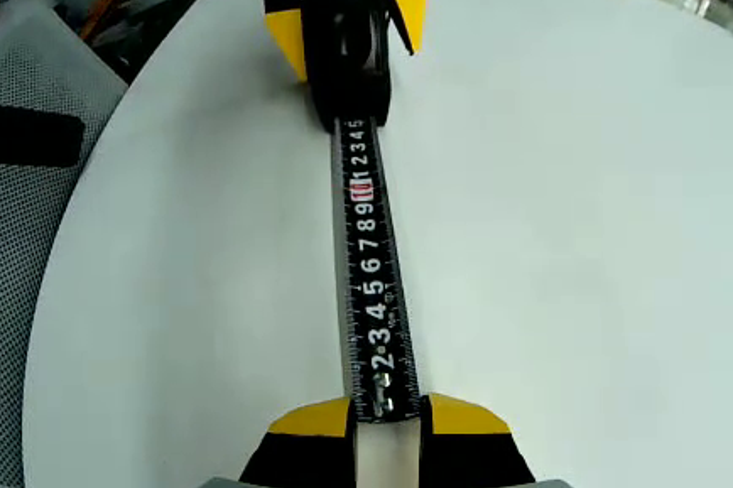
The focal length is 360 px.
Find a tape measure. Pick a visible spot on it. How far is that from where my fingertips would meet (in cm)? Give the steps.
Where the fingertips would meet: at (401, 385), depth: about 12.5 cm
Tape measure: at (379, 333), depth: about 12.9 cm
Ahead = object depth - fingertip depth = 12.9 - 12.5 = 0.4 cm
Right of the fingertips: about -0.8 cm
Down from the fingertips: about -2.0 cm
Distance = sqrt(ahead^2 + right^2 + down^2) = sqrt(0.4^2 + (-0.8)^2 + (-2.0)^2) = 2.2 cm
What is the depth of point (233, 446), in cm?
11.2
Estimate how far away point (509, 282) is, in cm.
14.9
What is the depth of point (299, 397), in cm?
12.5
